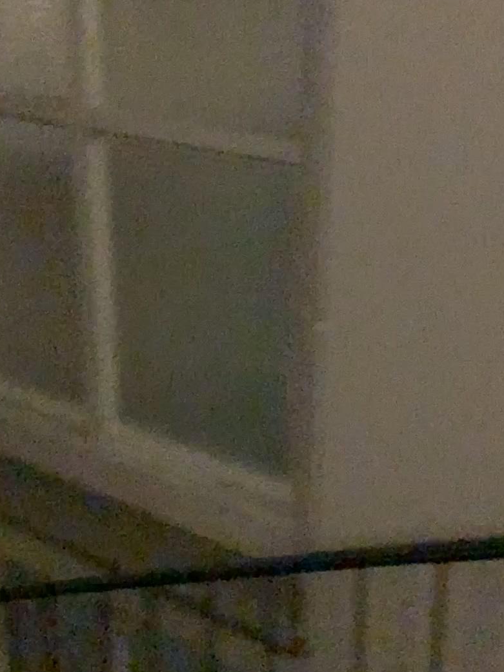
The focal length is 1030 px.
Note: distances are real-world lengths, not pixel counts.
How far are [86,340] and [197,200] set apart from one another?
1.78 ft

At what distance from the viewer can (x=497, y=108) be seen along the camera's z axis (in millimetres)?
1531

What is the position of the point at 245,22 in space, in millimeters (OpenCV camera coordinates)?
(-14, -633, 2041)

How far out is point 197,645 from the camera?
255 cm

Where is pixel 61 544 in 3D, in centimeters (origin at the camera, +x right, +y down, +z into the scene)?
(-48, 52, 266)

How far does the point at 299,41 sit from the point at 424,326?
24.9 inches

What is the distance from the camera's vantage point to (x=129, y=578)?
95.9 inches

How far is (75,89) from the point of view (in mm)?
2375

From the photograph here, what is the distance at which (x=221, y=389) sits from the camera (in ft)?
7.93

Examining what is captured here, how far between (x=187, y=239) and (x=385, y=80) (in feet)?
2.65

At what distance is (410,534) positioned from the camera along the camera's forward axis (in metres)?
1.90

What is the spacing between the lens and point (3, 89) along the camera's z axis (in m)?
2.54

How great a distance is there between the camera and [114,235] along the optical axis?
2444mm

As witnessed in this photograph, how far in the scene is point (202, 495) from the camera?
2539 mm

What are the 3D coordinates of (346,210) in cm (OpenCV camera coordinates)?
(16, -22, 176)
